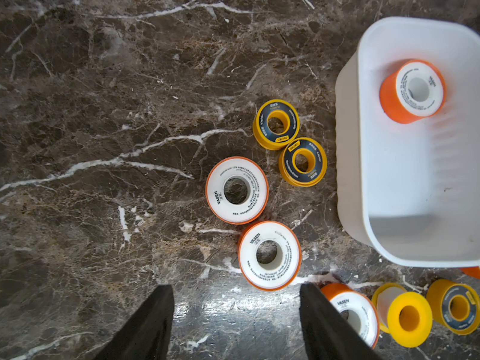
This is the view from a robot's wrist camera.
<question>If one person said the white spool at <234, 168> is left of the white-and-orange spool at <346, 299> and another said the white-and-orange spool at <346, 299> is left of the white spool at <234, 168>, which claim would be wrong, the second claim or the first claim?</question>
<answer>the second claim</answer>
<question>If this photo is mirrored horizontally, which side of the white-and-orange spool at <346, 299> will the yellow dark-centred spool at <454, 300> be on, right or left?</question>
<answer>left</answer>
<question>If this photo were flipped vertically, would the yellow dark-centred spool at <454, 300> appear on the right or left side of the gripper?</question>
<answer>right</answer>
